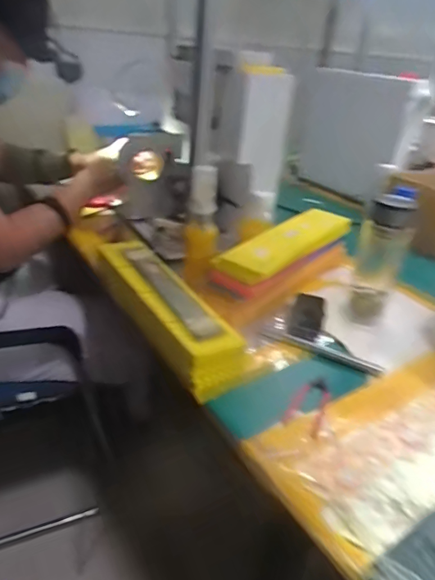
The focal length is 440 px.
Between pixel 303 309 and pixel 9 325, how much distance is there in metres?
0.631

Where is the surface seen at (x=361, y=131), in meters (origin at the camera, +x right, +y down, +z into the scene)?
(0.535, -0.592, 1.629)

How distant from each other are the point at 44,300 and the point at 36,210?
222mm

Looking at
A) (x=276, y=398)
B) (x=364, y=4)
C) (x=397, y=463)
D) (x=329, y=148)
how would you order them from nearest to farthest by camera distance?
1. (x=397, y=463)
2. (x=276, y=398)
3. (x=364, y=4)
4. (x=329, y=148)

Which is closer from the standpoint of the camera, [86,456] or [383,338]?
[383,338]

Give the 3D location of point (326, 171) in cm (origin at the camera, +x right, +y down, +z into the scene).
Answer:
(43.8, -47.8, 175.7)

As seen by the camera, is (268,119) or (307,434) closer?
(307,434)

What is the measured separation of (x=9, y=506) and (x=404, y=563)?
1144 mm

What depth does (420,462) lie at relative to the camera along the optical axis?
47.9 centimetres

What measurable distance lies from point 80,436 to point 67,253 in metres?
0.536

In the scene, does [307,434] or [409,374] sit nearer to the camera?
[307,434]

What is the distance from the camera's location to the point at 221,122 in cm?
89.3

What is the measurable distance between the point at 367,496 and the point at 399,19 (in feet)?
5.389

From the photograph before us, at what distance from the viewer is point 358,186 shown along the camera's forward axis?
1.779m

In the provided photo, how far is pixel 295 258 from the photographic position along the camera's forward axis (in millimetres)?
758

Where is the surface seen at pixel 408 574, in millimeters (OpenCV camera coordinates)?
(164, 243, 373)

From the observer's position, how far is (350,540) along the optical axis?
15.60 inches

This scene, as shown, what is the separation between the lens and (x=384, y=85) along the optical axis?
149.4 centimetres

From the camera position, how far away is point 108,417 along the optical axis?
116.6 cm

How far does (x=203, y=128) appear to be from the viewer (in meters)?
0.832

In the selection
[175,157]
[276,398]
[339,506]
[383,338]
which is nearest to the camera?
[339,506]

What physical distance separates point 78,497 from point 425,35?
1.941 m

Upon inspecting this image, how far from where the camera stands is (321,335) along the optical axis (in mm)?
670
